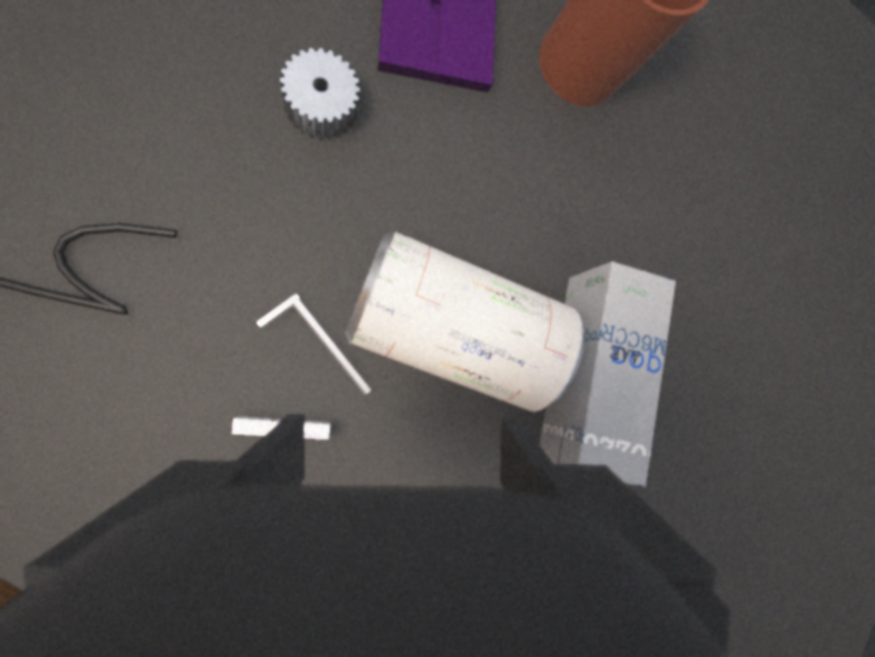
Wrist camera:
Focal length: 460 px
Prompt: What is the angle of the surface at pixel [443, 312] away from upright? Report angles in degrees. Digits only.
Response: 81

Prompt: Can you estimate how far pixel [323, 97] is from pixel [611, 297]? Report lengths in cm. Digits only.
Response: 20.5

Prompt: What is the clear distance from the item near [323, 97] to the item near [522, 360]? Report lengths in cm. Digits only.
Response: 7.6

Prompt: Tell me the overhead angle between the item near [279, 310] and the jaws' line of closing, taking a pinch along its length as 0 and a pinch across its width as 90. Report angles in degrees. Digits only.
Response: 50

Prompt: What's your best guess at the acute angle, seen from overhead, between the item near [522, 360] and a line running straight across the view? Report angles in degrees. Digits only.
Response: 20

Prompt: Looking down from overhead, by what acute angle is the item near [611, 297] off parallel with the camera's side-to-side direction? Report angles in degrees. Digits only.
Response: 77

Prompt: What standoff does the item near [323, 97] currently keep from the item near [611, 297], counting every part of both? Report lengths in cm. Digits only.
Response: 17.6

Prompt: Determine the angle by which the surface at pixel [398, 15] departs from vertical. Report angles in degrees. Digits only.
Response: 90

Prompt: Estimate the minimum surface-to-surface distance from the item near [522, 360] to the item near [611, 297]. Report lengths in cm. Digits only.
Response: 1.2

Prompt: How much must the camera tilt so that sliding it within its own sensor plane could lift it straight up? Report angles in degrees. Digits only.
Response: 76

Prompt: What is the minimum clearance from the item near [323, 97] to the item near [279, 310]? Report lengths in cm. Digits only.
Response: 9.9

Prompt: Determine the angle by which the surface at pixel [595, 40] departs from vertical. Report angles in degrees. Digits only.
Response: 0

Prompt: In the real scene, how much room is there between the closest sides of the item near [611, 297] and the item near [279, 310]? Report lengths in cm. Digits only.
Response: 11.6

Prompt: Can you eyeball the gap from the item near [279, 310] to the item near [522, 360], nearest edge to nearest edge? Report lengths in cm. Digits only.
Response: 1.4

